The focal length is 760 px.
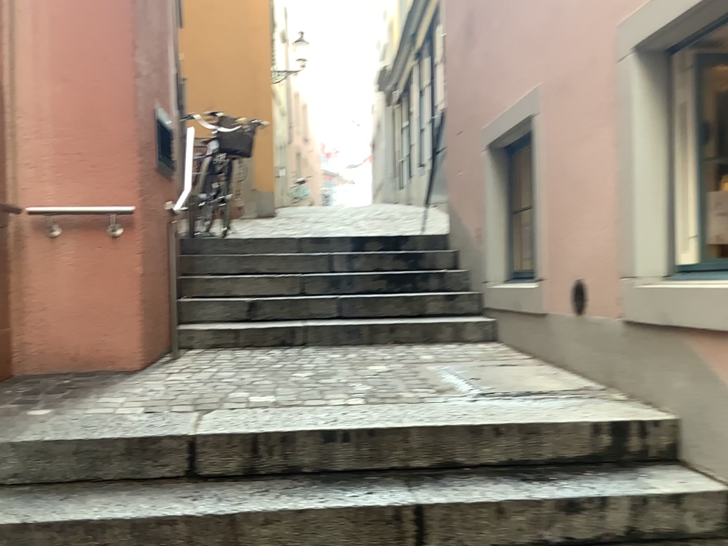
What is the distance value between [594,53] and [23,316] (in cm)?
302

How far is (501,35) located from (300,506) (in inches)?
135

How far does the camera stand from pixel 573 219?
377 cm

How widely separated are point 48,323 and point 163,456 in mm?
1623

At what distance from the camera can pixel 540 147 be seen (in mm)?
4249

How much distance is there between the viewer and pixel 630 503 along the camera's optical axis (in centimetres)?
242

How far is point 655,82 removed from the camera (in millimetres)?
3084

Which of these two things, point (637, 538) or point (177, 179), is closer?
point (637, 538)

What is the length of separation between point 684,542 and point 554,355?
5.34 feet

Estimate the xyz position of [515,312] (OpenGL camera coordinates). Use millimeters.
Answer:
(934, -245, -4754)

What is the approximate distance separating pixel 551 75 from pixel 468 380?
165cm

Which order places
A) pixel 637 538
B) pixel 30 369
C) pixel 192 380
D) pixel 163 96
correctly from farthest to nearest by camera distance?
pixel 163 96
pixel 30 369
pixel 192 380
pixel 637 538

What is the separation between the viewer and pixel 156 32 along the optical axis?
4.33 meters

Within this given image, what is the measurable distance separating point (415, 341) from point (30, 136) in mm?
2585

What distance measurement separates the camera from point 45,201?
3.83m

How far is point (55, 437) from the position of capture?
2.51 meters

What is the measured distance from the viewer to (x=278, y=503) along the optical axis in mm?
2434

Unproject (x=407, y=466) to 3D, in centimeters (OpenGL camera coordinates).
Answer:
(15, -67, -264)

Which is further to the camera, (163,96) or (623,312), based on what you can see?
(163,96)

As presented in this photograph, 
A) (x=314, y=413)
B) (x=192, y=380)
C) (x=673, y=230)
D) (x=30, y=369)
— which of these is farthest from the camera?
(x=30, y=369)

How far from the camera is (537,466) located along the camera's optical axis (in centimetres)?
270

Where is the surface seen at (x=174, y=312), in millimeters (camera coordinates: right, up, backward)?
(-1131, -236, -4517)
